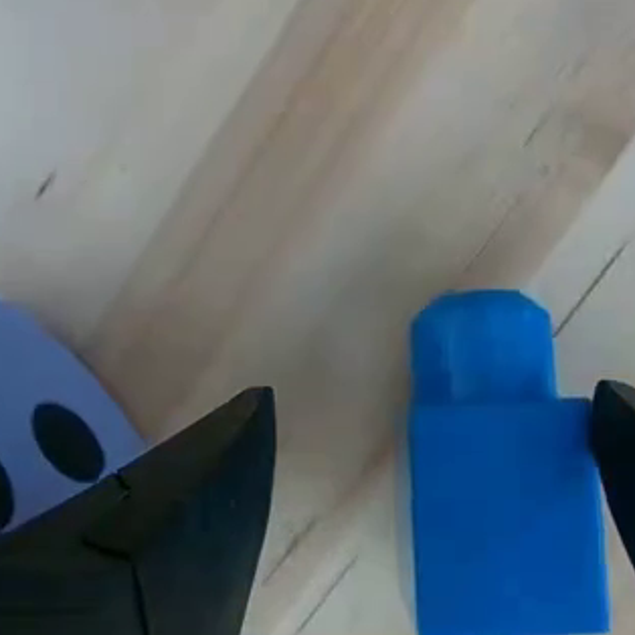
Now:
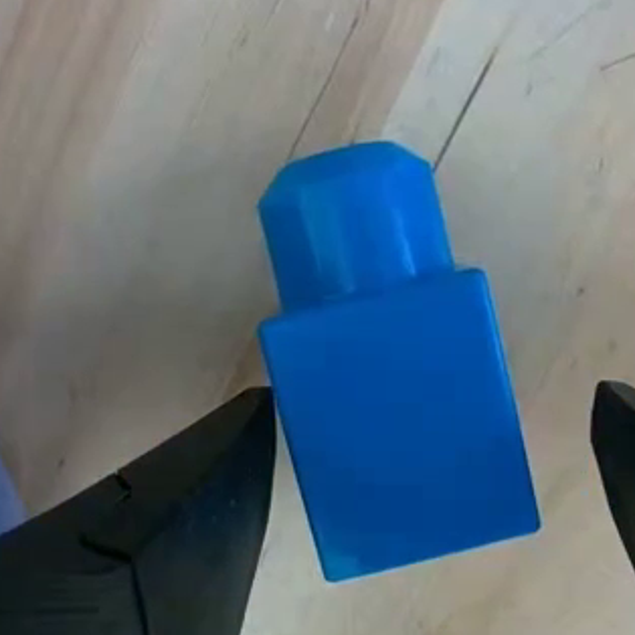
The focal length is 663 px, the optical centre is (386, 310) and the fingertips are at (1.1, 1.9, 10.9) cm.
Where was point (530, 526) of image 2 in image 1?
[600, 628]
